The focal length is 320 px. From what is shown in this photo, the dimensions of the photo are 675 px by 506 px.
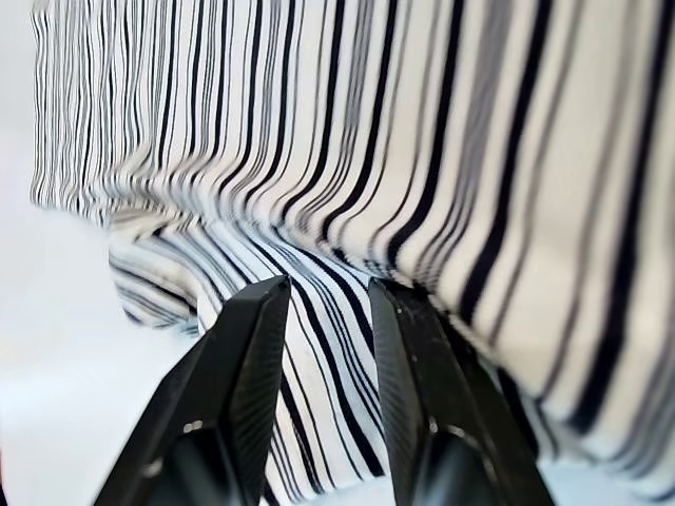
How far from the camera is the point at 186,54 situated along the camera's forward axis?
0.151m

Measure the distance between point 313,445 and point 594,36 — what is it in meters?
0.155

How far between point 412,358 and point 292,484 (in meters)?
0.101

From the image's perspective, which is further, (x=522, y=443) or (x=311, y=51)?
(x=311, y=51)

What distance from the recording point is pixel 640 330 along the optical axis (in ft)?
0.254

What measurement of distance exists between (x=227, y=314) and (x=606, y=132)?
0.332ft

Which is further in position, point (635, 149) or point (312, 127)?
point (312, 127)

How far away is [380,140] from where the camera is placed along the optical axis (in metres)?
0.093

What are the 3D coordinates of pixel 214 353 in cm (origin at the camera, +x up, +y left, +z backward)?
(-1.6, 2.4, -6.2)

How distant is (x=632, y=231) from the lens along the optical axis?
0.255 feet

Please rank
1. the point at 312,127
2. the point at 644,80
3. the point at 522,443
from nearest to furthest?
the point at 522,443 → the point at 644,80 → the point at 312,127

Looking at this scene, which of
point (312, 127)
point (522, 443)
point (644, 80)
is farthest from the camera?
point (312, 127)

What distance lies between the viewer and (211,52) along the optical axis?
141mm

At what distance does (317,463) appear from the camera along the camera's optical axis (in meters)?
0.128

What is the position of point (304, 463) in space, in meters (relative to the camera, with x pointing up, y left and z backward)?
(-0.077, 0.014, -0.128)

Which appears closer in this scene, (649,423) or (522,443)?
(522,443)

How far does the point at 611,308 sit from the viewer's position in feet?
0.254

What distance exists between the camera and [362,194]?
97 mm

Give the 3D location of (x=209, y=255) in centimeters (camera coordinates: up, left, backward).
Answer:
(0.7, 6.1, -14.9)

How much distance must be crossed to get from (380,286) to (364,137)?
0.156ft

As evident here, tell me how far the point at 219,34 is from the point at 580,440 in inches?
7.61

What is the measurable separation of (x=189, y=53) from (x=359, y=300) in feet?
0.470

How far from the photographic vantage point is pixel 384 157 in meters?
0.093
